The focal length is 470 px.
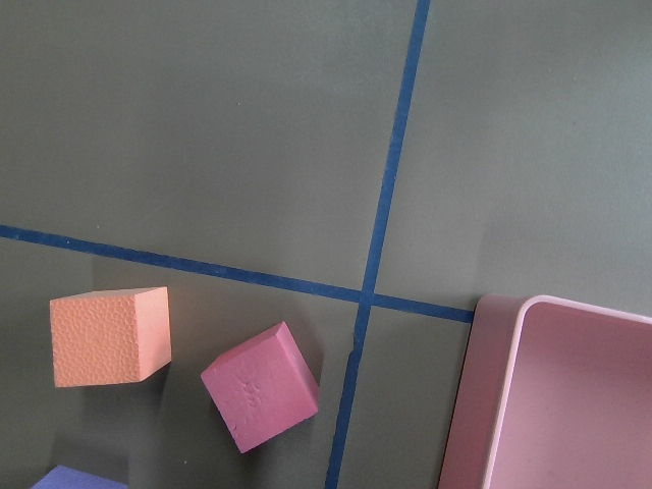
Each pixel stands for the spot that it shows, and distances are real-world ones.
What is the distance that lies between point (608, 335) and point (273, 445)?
0.283 metres

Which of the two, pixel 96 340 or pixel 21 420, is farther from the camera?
pixel 21 420

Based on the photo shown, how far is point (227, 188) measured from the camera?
38.0 centimetres

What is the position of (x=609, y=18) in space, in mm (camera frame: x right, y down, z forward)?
(227, -180, 377)

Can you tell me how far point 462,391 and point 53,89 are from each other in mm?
405

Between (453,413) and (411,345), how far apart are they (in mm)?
63

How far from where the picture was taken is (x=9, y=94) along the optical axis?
380mm

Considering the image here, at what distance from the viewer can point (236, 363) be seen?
0.322 m

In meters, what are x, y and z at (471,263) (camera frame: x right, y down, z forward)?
(0.116, 0.016, 0.379)

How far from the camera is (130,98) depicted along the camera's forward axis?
380 millimetres

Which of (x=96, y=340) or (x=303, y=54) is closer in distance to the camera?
(x=96, y=340)

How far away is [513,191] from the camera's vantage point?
0.378 metres

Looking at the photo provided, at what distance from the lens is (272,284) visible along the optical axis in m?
0.380

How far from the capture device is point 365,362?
0.380m

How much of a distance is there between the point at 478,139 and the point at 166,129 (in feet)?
0.823

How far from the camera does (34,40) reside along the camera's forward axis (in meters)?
0.380

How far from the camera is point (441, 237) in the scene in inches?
14.92

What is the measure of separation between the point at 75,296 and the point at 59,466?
15.6 centimetres

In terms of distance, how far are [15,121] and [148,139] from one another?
109 millimetres

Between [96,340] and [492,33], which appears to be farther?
[492,33]

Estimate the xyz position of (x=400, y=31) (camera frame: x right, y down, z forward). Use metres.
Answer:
(0.059, -0.170, 0.378)
